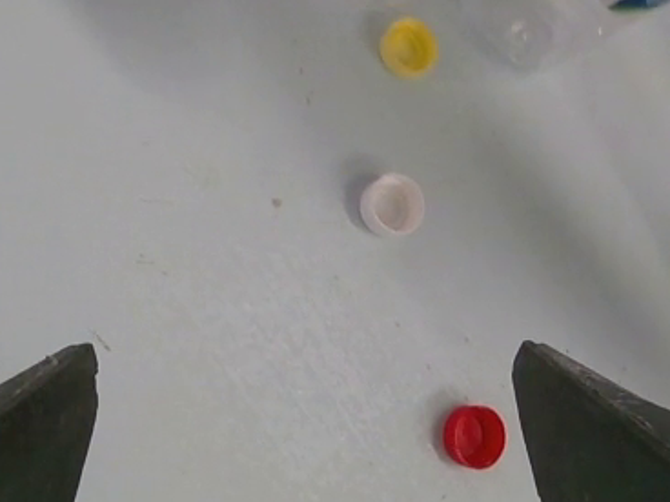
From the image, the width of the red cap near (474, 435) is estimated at 0.03m.
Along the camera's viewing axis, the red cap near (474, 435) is 0.37m out.
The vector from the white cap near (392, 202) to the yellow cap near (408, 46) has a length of 0.09m.
